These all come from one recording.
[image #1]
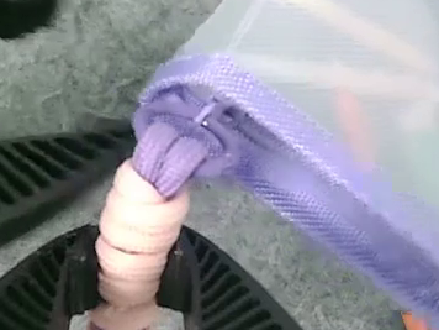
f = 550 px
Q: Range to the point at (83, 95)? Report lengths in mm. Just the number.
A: 282
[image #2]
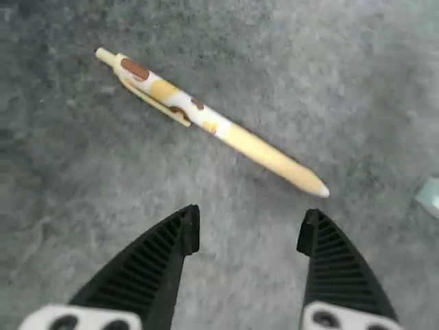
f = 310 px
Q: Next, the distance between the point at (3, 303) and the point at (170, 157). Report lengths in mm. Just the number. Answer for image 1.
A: 40
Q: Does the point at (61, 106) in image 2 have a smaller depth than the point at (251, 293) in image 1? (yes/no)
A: no
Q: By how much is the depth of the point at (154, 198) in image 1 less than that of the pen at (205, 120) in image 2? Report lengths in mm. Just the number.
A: 66
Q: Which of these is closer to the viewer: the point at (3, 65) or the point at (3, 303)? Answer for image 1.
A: point at (3, 303)
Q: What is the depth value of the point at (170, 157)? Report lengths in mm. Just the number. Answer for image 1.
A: 105
